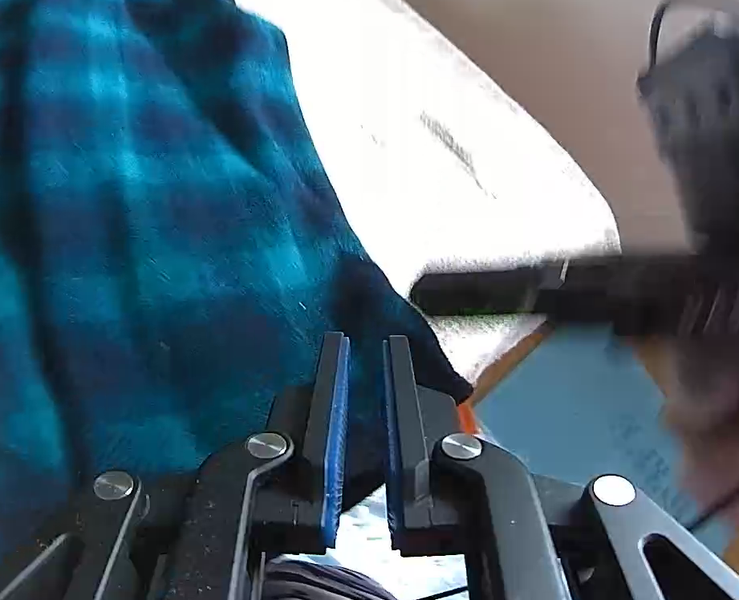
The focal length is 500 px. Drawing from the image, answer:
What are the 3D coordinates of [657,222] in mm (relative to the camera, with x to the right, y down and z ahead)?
(601, -141, 888)

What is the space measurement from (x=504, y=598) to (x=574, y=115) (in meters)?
1.037

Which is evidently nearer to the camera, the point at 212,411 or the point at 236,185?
the point at 212,411

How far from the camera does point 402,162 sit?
0.322 m

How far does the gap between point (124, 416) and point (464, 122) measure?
0.361 m

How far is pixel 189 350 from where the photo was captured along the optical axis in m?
0.150

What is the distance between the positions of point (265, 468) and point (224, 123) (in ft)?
0.579

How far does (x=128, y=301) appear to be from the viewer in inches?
5.80

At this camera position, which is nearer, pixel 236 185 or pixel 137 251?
pixel 137 251

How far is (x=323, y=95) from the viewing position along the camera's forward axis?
319 millimetres

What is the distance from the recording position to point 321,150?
0.287 m

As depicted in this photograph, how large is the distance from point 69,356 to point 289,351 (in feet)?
0.240

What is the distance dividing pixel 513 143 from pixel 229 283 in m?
0.333

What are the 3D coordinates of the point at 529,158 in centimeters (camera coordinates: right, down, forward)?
(14.5, -12.4, 41.2)

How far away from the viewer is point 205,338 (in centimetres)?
15.4

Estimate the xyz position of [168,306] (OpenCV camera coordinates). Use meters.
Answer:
(-0.066, 0.004, 0.152)

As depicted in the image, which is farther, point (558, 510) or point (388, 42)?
point (388, 42)

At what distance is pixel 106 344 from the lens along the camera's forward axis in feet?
0.452

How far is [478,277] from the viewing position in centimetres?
18.4

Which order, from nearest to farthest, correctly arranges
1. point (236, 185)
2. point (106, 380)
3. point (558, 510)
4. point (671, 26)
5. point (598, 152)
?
point (558, 510) < point (106, 380) < point (236, 185) < point (671, 26) < point (598, 152)

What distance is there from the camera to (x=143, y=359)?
142mm

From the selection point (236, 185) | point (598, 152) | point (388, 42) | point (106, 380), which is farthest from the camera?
point (598, 152)

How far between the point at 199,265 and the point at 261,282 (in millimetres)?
23
